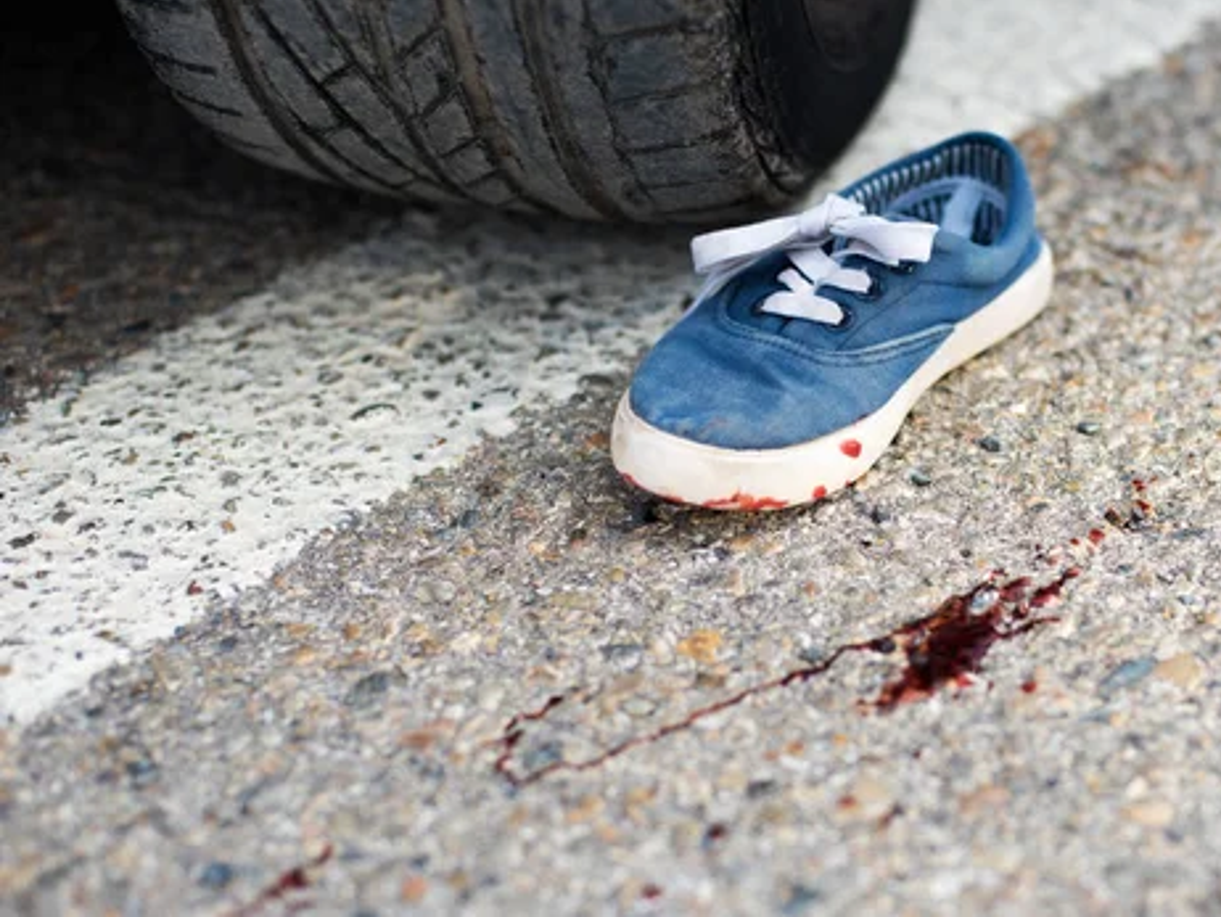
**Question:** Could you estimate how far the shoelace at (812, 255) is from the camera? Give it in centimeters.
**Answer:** 82.2 cm.

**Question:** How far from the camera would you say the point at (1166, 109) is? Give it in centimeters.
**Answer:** 103.8 cm.

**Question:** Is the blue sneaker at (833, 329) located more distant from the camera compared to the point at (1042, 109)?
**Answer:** No.

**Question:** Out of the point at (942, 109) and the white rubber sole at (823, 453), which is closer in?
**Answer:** The white rubber sole at (823, 453).

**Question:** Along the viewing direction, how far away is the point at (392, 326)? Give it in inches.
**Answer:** 34.9 in.

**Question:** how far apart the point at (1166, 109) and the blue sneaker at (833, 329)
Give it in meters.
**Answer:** 0.286 m.

